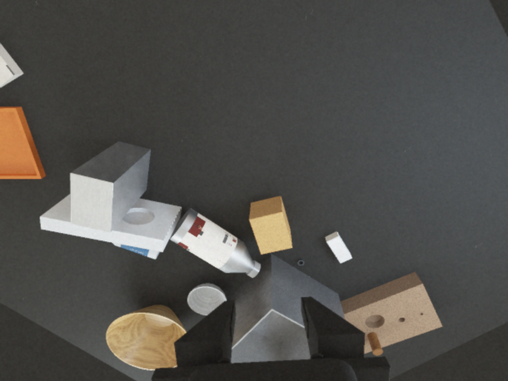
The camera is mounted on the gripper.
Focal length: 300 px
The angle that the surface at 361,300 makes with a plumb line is 0 deg.
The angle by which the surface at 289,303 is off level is 90 deg.
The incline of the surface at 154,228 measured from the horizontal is 90 deg.
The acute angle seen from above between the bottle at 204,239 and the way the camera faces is 57 deg.
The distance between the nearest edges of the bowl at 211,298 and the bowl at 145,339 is 3.4 centimeters.
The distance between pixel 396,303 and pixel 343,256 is 15.7 centimeters.
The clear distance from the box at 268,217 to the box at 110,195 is 18.7 centimeters.
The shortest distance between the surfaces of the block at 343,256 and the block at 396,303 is 11.1 centimeters.
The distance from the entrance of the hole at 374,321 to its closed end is 1.6 centimeters.
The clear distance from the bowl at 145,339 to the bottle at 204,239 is 14.6 centimeters.
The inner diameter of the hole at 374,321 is 4.1 centimeters.
